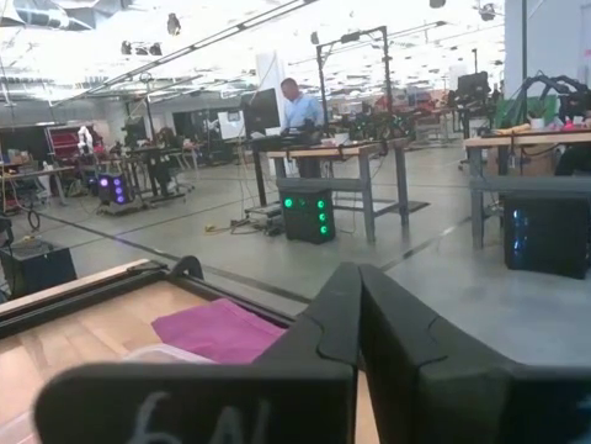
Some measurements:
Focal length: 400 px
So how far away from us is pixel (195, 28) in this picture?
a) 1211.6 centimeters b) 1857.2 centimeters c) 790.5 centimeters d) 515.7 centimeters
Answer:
d
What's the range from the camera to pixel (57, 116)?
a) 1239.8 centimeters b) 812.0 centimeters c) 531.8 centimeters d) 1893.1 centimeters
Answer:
c
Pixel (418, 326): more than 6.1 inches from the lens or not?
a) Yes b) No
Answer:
b
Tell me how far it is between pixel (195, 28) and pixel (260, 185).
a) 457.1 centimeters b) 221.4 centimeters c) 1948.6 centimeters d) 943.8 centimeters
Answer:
b
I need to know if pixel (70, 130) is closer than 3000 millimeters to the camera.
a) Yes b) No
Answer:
b
